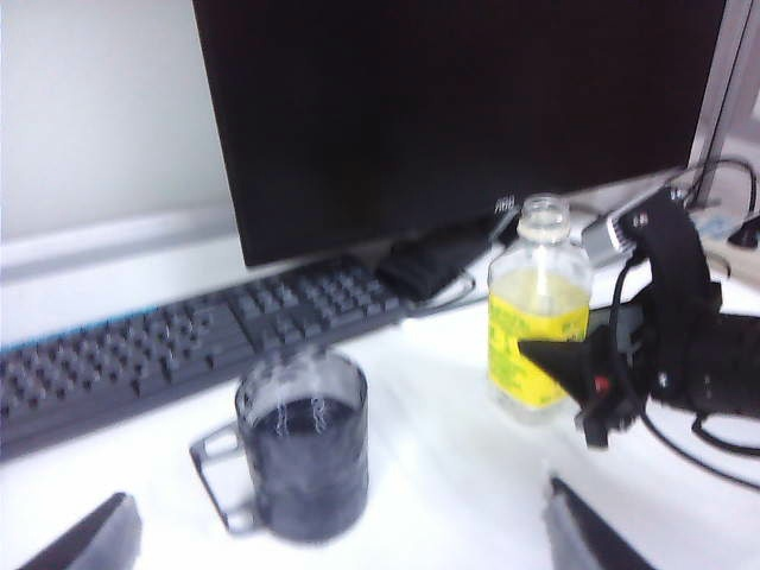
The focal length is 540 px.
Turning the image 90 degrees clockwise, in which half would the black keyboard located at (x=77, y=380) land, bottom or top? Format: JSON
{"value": "top"}

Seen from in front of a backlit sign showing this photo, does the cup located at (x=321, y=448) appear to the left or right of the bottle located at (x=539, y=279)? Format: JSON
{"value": "left"}

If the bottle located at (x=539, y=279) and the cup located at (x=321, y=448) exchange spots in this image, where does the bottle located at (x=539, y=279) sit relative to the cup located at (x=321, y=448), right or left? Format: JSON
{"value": "left"}

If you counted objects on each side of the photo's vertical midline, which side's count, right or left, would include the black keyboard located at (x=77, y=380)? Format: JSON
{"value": "left"}

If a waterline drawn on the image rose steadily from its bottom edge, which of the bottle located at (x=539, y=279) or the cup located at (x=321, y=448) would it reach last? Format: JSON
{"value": "the bottle"}

